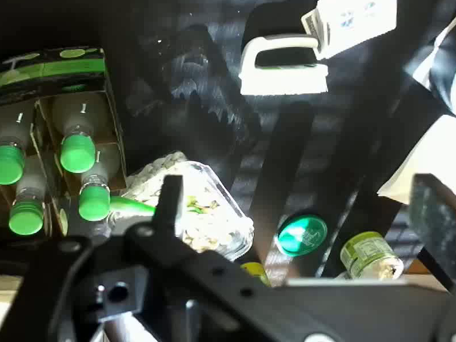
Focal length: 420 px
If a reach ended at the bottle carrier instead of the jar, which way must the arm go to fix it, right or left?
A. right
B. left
A

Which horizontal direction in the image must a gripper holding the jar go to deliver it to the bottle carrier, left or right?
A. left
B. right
A

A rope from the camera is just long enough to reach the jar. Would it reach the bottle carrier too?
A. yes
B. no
A

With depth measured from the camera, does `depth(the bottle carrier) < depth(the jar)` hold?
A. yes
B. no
A

